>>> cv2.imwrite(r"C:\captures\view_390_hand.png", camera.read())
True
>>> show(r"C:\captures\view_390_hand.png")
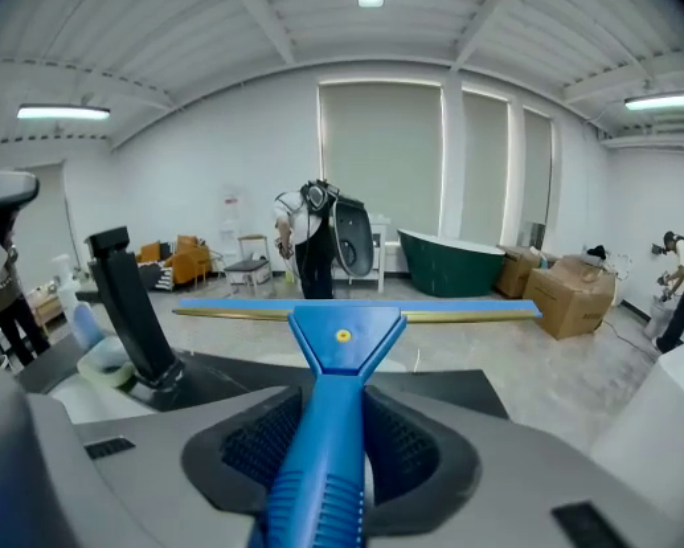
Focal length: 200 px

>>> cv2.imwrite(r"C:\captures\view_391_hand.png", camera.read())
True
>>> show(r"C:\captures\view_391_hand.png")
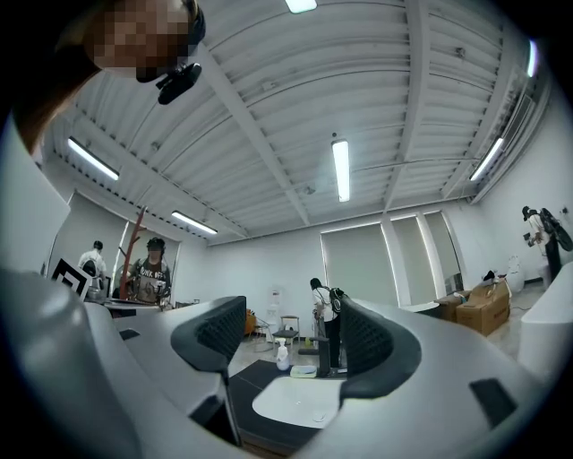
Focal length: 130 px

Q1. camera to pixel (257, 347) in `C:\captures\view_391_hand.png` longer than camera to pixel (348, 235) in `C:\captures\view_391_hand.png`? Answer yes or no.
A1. No.

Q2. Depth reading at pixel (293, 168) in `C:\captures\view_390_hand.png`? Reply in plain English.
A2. Roughly 2.79 m.

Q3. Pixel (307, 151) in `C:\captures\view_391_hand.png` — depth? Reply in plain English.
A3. Close to 2.05 m.

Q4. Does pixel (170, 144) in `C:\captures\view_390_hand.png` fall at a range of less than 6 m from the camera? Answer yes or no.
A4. Yes.

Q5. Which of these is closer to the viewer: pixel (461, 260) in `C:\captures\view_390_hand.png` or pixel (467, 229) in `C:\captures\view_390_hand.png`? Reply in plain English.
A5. The closer one is pixel (461, 260) in `C:\captures\view_390_hand.png`.

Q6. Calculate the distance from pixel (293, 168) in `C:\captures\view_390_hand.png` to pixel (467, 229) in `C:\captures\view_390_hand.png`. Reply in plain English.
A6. Around 2.86 m.

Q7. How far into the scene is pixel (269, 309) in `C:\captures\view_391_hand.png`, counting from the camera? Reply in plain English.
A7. It's 3.29 m away.

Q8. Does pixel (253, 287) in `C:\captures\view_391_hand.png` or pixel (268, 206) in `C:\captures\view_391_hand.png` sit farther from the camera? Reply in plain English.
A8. I'd go with pixel (253, 287) in `C:\captures\view_391_hand.png`.

